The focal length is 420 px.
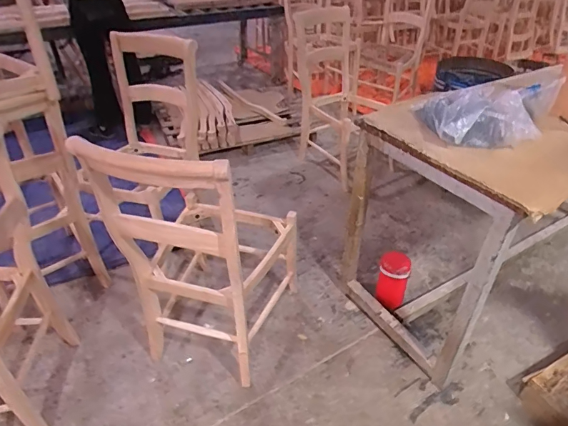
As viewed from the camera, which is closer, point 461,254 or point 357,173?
point 357,173

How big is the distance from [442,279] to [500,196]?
0.916 metres

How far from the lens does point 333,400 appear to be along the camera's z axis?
4.628 feet

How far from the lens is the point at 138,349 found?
160.5 centimetres

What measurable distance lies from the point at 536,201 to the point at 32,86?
144.1 centimetres

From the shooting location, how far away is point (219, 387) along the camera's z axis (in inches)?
58.09

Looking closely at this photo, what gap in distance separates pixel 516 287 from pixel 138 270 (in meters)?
1.543

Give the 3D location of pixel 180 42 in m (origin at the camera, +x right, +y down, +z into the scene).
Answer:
(-0.436, -0.721, 1.810)

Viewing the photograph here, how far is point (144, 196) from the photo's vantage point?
1.745m

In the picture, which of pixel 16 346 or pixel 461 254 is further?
pixel 461 254

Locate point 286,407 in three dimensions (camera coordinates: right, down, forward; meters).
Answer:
(0.009, 0.640, 1.393)

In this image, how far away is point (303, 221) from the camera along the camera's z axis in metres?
2.188

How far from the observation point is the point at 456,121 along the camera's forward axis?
1196mm

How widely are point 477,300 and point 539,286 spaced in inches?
33.56

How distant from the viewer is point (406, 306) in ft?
5.486

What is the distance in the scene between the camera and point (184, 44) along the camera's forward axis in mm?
1835

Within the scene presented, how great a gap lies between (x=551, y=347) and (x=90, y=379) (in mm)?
1676

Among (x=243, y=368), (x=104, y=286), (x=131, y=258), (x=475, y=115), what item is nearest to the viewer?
(x=475, y=115)

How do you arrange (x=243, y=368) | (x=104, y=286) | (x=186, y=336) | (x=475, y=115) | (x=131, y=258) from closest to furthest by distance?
1. (x=475, y=115)
2. (x=131, y=258)
3. (x=243, y=368)
4. (x=186, y=336)
5. (x=104, y=286)

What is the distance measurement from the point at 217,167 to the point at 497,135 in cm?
84.3

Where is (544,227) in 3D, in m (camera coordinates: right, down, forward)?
(1.347, 0.076, 2.109)

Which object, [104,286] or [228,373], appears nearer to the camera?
[228,373]

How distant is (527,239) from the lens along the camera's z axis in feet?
6.655
